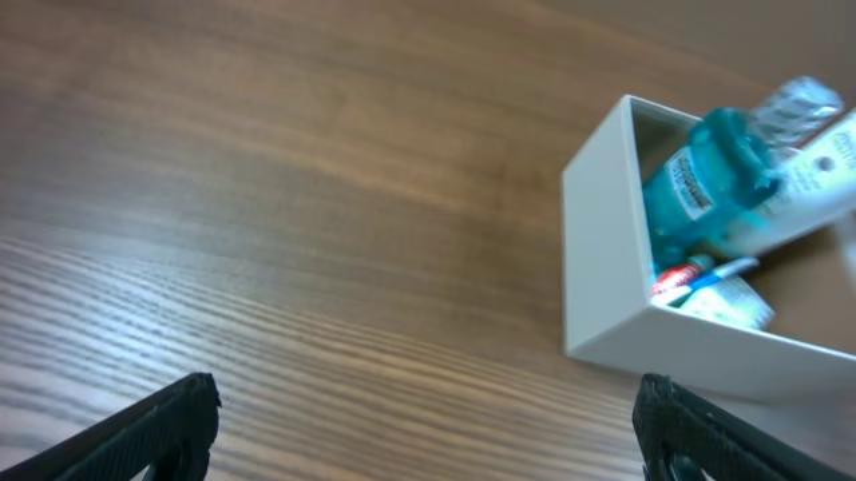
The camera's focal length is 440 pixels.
In the left-right direction, how far is the blue mouthwash bottle from the fingers? (Unit: metres) right: 0.198 metres
Please estimate how far the blue mouthwash bottle lies ahead of the gripper tips along its pointing axis. (Unit: metres) approx. 0.214 metres
Is the fingertip distance to the box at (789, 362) shorter than 0.1 metres? True or false? false
